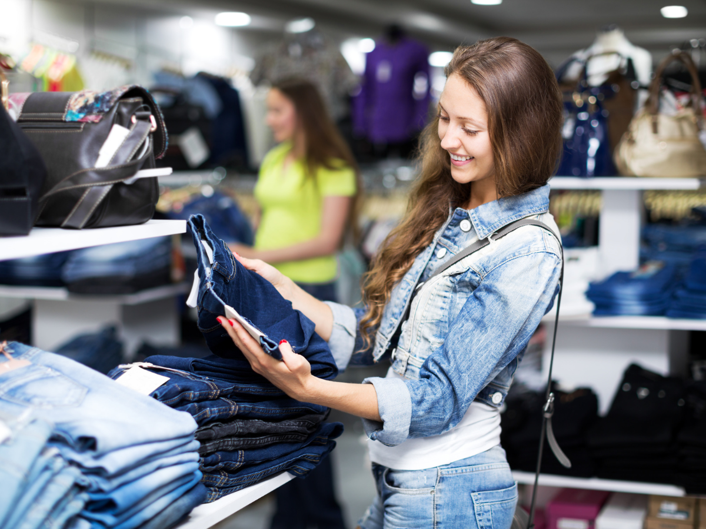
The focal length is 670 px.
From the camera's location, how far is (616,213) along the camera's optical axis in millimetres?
2596

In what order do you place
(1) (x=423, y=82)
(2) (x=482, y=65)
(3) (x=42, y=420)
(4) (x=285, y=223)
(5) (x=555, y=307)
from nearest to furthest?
1. (3) (x=42, y=420)
2. (2) (x=482, y=65)
3. (5) (x=555, y=307)
4. (4) (x=285, y=223)
5. (1) (x=423, y=82)

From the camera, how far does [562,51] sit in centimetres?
879

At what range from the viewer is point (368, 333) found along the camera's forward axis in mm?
1612

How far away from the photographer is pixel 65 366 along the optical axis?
112cm

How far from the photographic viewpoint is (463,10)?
278 inches

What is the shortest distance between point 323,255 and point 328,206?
0.72 feet

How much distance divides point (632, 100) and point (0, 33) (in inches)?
133

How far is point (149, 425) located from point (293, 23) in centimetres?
531

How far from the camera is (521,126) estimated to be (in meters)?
1.30

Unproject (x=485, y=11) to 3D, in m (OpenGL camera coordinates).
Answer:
(1.41, 2.70, -7.14)

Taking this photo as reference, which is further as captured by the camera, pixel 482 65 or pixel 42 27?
pixel 42 27

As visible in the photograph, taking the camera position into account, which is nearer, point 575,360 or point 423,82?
point 575,360

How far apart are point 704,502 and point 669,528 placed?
0.49ft

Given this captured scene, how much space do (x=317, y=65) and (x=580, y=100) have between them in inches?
130

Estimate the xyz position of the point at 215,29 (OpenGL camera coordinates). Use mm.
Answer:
(-1218, 2080, -5914)

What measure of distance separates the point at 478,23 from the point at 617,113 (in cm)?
569

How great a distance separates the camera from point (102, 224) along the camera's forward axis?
1.24 meters

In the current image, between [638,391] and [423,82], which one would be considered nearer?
[638,391]

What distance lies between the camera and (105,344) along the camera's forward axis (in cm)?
305

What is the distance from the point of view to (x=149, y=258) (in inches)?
125

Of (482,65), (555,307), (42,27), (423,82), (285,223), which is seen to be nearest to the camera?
(482,65)

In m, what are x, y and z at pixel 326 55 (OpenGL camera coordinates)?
(-0.21, 1.68, -5.39)
